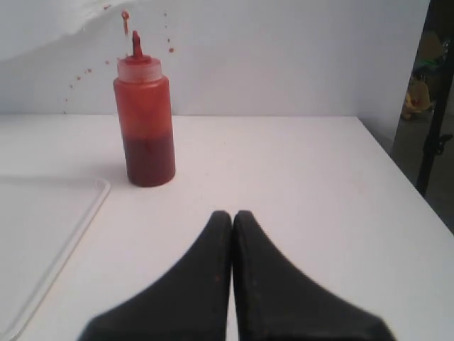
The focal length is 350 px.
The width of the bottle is 6.9 cm.
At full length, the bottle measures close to 20.8 cm.
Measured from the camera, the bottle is 46.2 cm away.
